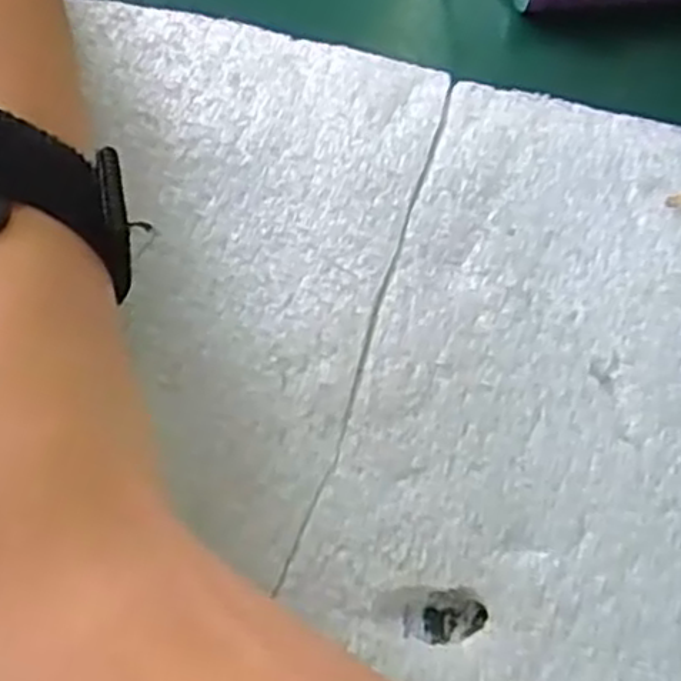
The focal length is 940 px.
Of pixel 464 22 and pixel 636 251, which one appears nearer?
pixel 636 251

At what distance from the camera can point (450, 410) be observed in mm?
219

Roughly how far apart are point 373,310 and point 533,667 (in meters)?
0.08

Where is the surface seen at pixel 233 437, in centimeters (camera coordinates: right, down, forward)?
(-2.4, 2.2, 21.3)

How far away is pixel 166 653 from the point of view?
0.450 feet

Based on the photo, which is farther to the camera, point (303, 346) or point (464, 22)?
point (464, 22)

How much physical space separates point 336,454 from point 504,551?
1.62 inches

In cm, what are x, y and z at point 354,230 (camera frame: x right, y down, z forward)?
(0.3, -2.8, 23.4)

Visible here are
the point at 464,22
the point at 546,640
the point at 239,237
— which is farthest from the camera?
the point at 464,22

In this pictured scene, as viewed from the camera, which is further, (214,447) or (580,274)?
(580,274)

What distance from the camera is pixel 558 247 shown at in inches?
9.37

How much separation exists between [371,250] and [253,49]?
0.233 ft

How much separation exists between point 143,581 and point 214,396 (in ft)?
0.25

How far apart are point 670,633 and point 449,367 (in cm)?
7.0

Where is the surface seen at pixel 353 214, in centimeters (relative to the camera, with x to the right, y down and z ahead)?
(0.3, -3.2, 23.5)

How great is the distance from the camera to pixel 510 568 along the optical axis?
209 mm

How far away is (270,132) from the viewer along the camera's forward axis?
0.24 metres

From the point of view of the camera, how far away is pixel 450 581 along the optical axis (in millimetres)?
208

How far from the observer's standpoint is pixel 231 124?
242 mm

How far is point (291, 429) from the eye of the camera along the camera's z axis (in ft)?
0.70

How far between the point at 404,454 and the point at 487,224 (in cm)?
6.4

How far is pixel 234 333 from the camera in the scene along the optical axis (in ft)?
0.73

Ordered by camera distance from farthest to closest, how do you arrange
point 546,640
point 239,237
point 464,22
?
1. point 464,22
2. point 239,237
3. point 546,640
